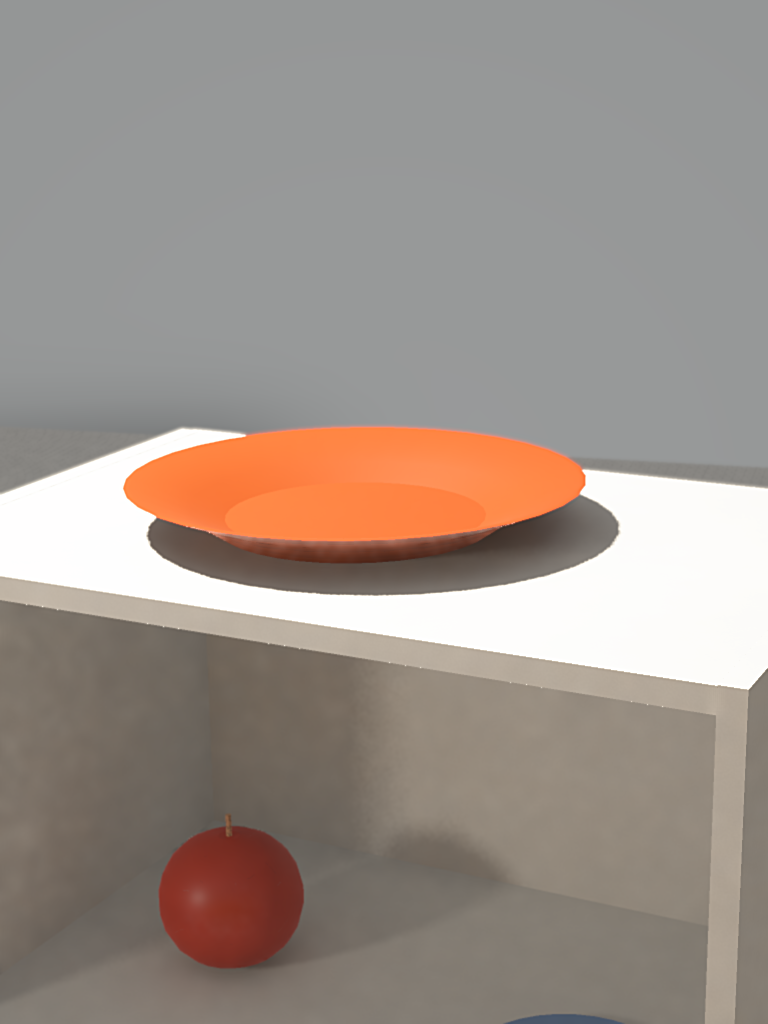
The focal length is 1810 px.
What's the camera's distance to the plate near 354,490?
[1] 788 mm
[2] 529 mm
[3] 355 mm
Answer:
[1]
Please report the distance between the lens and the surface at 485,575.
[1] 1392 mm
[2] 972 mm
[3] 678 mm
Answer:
[3]
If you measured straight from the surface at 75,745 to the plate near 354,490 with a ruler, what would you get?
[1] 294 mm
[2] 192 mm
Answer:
[2]
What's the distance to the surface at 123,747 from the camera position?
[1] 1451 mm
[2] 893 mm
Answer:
[2]
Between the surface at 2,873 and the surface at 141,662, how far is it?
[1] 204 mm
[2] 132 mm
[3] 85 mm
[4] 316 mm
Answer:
[2]
